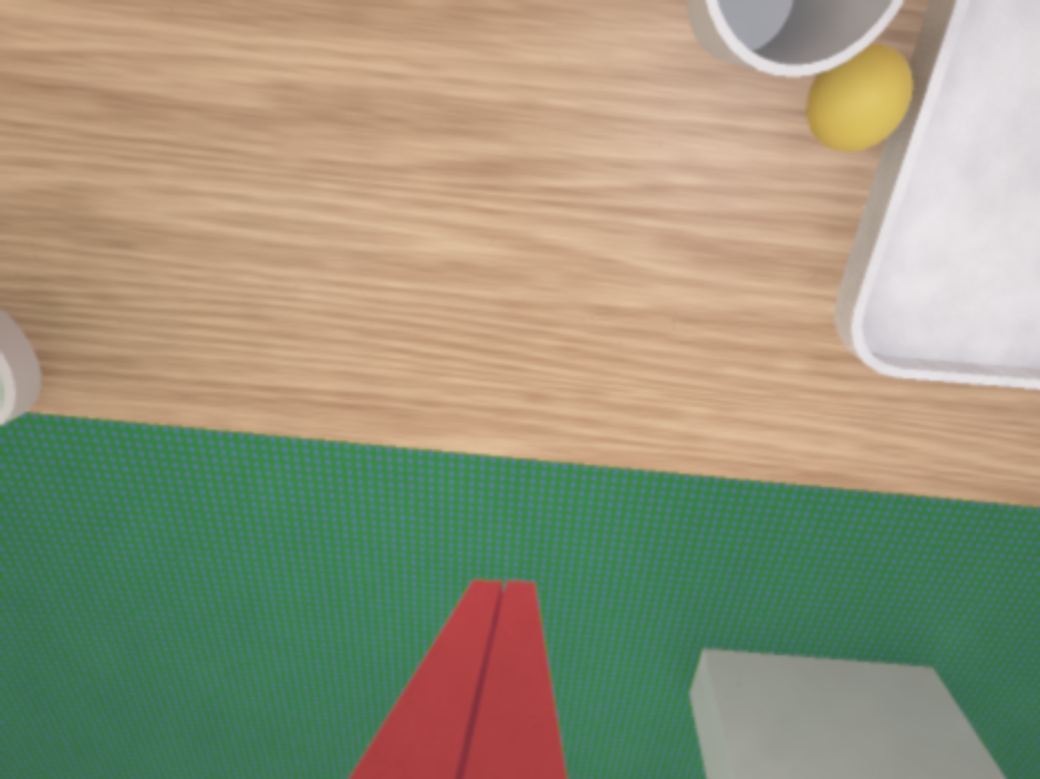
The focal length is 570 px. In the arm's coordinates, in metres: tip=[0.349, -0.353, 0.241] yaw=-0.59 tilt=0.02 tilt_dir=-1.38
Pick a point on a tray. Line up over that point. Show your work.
Tray: at (1003, 204)
Where the gripper would land: (553, 264)
Gap right in the picture ≈ 0.217 m
Gap up in the picture ≈ 0.032 m
Picture right, in the arm's axes = (cos(yaw), sin(yaw)) = (cos(-0.59), sin(-0.59)) = (0.831, -0.556)
Picture up, in the arm's axes = (-sin(yaw), cos(yaw)) = (0.556, 0.831)
Move = gap right · picture right + gap up · picture up = 0.217 · (0.831, -0.556) + 0.032 · (0.556, 0.831) = (0.198, -0.094) m
New position = tip + move = (0.349, -0.353) + (0.198, -0.094) = (0.547, -0.447) m
Distance to move = √(0.198² + (-0.094)²) = 0.219 m
Lined up before the move (within 0.02 m)? 0.219 ≥ 0.02, so no
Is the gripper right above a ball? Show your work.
Ball: at (859, 98)
Where the gripper would land: (553, 264)
Gap right in the picture ≈ 0.121 m
Gap up in the picture ≈ 0.074 m
Picture right, in the arm's axes = (cos(yaw), sin(yaw)) = (cos(-0.59), sin(-0.59)) = (0.831, -0.556)
Picture up, in the arm's axes = (-sin(yaw), cos(yaw)) = (0.556, 0.831)
Move = gap right · picture right + gap up · picture up = 0.121 · (0.831, -0.556) + 0.074 · (0.556, 0.831) = (0.142, -0.006) m
New position = tip + move = (0.349, -0.353) + (0.142, -0.006) = (0.491, -0.359) m
Distance to move = √(0.142² + (-0.006)²) = 0.142 m
Lined up (within 0.02 m)? 0.142 ≥ 0.02, so no
